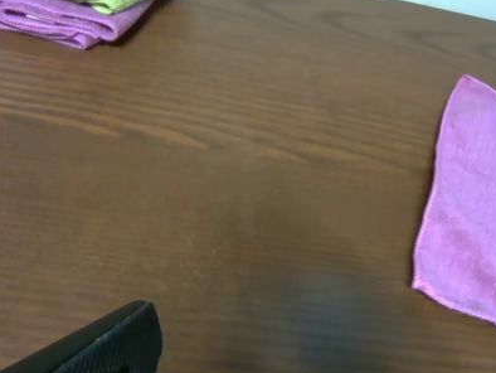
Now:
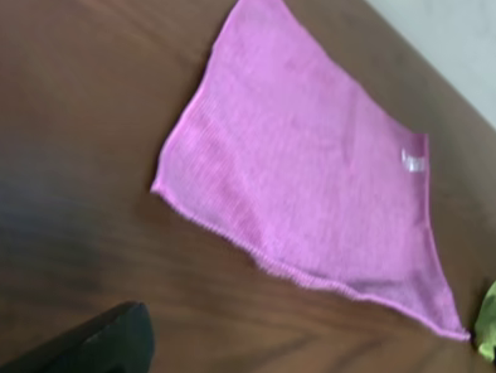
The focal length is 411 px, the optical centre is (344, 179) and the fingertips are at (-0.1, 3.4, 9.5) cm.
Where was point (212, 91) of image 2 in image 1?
[444, 187]
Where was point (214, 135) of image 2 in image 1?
[456, 226]
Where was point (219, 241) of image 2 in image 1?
[487, 327]
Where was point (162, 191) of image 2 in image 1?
[422, 287]
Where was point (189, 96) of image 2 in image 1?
[426, 198]
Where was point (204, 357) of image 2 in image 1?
out of view
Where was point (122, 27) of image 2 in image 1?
[366, 163]
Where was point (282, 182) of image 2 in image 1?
out of view
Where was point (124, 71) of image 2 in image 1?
[373, 196]
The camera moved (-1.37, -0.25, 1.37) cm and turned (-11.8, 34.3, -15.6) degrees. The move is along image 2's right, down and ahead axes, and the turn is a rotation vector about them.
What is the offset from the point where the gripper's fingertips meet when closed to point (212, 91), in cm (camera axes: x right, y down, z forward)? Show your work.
Match in image 1: (444, 187)
Lens distortion: small, but the parallax is too slight for a reliable depth
Estimated depth ~ 30.5 cm
Right of the camera = (x - centre x) * depth / focal length = (212 - 344) * 30.5 / 411 = -9.8 cm
Down from the camera = (y - centre y) * depth / focal length = (91 - 179) * 30.5 / 411 = -6.5 cm
From the fingertips = (right, down, depth) - fingertips = (-9.8, -6.5, 30.5) - (-0.1, 3.4, 9.5) = (-9.7, -9.9, 21.0) cm
Is that point where the fingertips would close? no
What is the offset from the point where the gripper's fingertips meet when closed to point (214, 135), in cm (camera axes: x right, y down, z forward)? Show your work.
Match in image 1: (456, 226)
Lens distortion: small, but the parallax is too slight for a reliable depth
Estimated depth ~ 28.9 cm
Right of the camera = (x - centre x) * depth / focal length = (214 - 344) * 28.9 / 411 = -9.1 cm
Down from the camera = (y - centre y) * depth / focal length = (135 - 179) * 28.9 / 411 = -3.1 cm
From the fingertips = (right, down, depth) - fingertips = (-9.1, -3.1, 28.9) - (-0.1, 3.4, 9.5) = (-9.0, -6.5, 19.4) cm
Is that point where the fingertips would close? no
